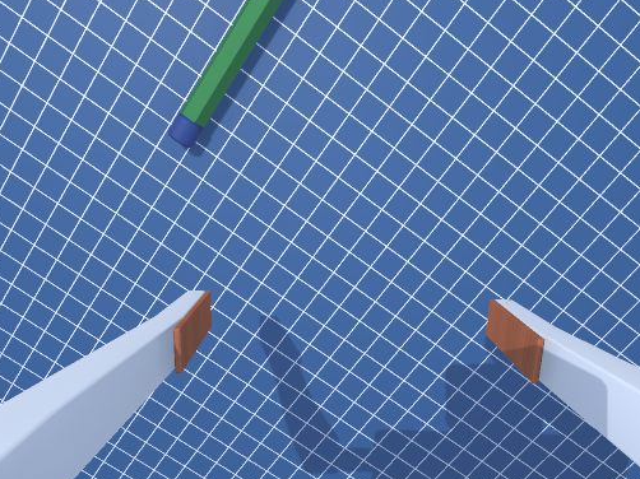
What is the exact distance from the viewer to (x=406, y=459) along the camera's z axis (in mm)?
201

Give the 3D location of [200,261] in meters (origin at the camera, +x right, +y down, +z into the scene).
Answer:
(-0.052, 0.010, 0.183)

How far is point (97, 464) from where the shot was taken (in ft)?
0.68

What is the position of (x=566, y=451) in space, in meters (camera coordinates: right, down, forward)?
(0.117, 0.101, 0.197)

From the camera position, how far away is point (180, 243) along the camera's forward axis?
18.2 cm

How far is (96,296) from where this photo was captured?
18.8 centimetres

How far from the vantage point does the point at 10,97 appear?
0.17m

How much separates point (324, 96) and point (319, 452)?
0.16m

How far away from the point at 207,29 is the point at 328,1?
4.7cm

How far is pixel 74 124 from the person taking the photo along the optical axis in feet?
0.57

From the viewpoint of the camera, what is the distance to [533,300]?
0.597 feet

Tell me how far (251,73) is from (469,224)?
4.24 inches

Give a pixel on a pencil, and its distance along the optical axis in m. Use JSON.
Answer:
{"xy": [239, 42], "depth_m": 0.155}

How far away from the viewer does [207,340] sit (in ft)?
0.63
